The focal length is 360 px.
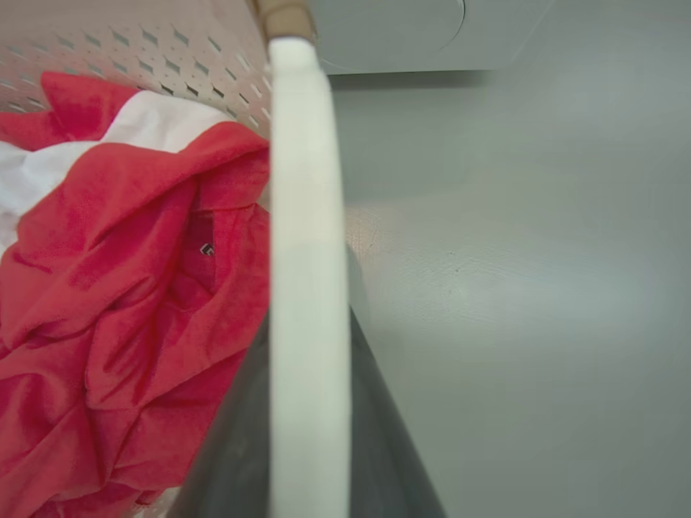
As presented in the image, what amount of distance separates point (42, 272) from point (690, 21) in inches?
19.23

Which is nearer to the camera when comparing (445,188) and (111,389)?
(111,389)

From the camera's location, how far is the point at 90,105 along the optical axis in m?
0.162

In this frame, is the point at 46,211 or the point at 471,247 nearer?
the point at 46,211

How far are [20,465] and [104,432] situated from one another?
29 millimetres

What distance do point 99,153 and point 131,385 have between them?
0.093 metres

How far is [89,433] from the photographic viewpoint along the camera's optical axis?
12.9 cm

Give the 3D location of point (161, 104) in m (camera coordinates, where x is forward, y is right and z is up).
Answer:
(0.161, -0.084, 0.070)

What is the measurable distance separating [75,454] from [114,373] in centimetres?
3.4

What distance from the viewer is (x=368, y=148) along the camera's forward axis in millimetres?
232

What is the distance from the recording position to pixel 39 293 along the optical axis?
129mm

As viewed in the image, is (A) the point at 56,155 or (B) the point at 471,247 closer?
(A) the point at 56,155

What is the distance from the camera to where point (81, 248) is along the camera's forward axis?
13.7 cm

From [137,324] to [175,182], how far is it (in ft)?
0.194

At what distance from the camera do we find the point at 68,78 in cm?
16.1

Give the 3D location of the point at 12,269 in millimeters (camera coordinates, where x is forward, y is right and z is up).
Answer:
(133, -136, -4)

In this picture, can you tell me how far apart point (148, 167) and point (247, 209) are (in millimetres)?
43

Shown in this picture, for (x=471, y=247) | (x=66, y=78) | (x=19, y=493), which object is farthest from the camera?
(x=471, y=247)

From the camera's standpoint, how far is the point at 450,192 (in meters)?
0.224

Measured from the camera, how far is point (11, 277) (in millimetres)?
132

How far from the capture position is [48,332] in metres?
0.127

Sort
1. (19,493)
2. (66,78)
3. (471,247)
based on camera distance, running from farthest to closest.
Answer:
(471,247) → (66,78) → (19,493)

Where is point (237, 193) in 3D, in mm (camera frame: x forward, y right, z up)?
(163, -50, 30)
